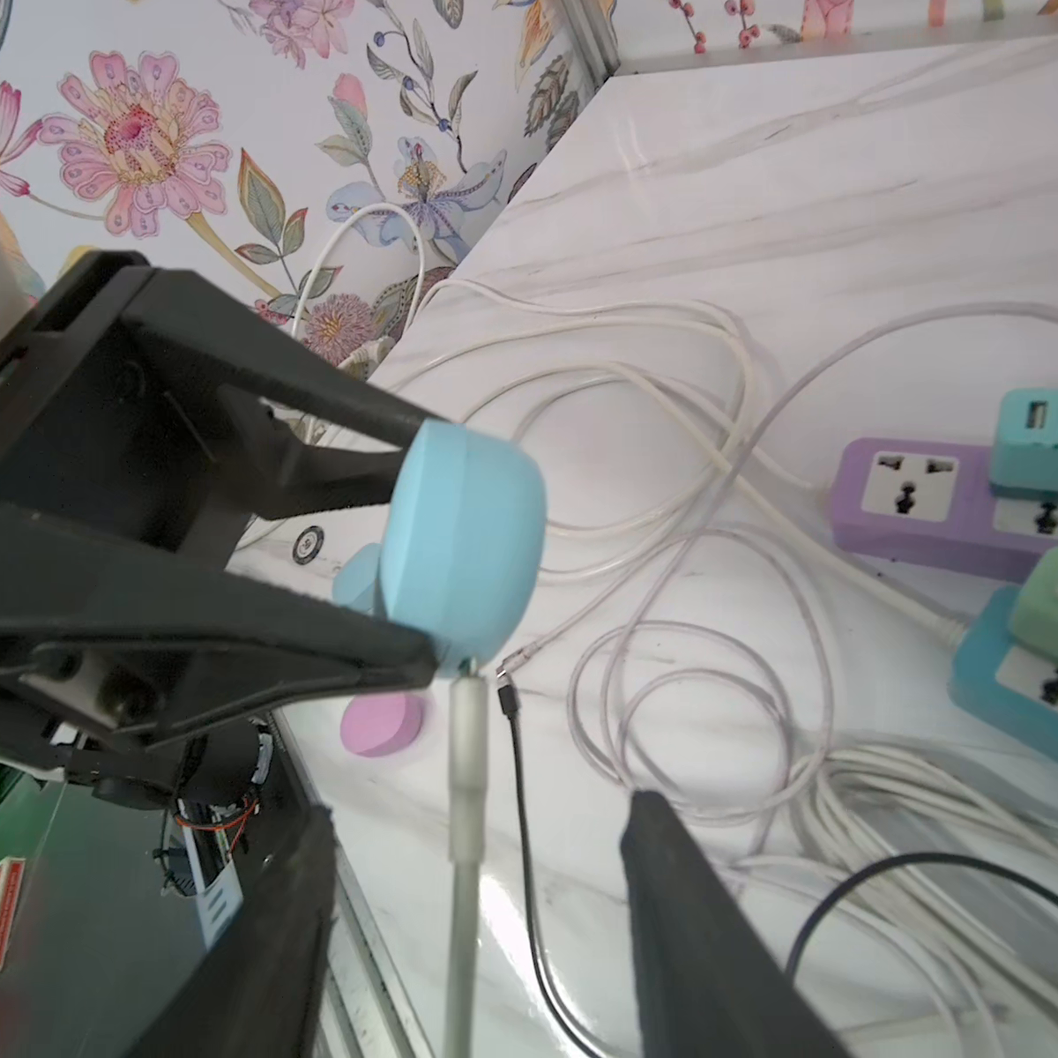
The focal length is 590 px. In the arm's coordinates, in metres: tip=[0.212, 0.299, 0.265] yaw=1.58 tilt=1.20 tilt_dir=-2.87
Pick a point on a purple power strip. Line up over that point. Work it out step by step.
Purple power strip: at (912, 504)
Going straight down, the gripper lands at: (770, 946)
Error right in the picture ≈ 0.116 m
Error up in the picture ≈ 0.159 m
Picture right, in the arm's axes = (cos(yaw), sin(yaw)) = (cos(1.58), sin(1.58)) = (-0.009, 1.000)
Picture up, in the arm's axes = (-sin(yaw), cos(yaw)) = (-1.000, -0.009)
Move = error right · picture right + error up · picture up = 0.116 · (-0.009, 1.000) + 0.159 · (-1.000, -0.009) = (-0.160, 0.115) m
Target = tip + move = (0.212, 0.299) + (-0.160, 0.115) = (0.052, 0.414) m
Length of the move = √((-0.160)² + 0.115²) = 0.197 m
Lined up before the move (within 0.02 m)? 0.197 ≥ 0.02, so no
